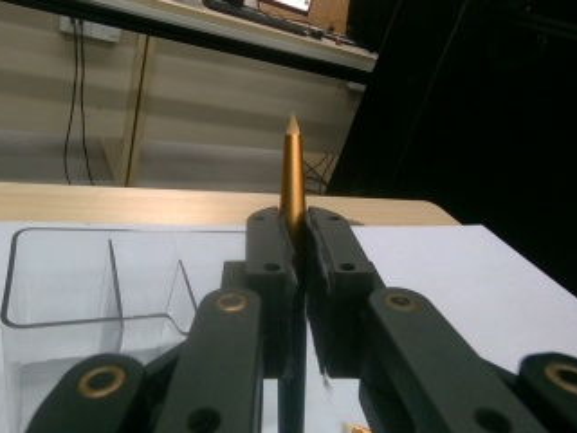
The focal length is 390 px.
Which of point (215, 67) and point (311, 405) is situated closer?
point (311, 405)

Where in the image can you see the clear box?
[98, 298]

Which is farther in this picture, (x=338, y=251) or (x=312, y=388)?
(x=312, y=388)

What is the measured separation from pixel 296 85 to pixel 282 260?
1.74 m

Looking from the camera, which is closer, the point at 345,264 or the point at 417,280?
the point at 345,264

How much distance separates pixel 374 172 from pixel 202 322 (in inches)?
64.10

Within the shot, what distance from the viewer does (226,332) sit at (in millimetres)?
63

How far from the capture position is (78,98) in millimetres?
1258

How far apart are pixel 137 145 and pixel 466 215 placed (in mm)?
1262

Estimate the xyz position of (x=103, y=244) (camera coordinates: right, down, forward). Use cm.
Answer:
(-9.6, 1.4, 19.5)

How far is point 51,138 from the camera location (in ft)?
5.27

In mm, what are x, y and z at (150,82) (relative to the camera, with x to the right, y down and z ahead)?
(-500, -487, 1378)

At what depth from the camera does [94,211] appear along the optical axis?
1.291ft

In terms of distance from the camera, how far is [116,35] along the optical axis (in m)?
1.20

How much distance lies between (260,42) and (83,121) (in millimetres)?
670

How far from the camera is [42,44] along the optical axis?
1.12m

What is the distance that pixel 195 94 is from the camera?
4.919ft

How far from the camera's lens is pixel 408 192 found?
67.32 inches
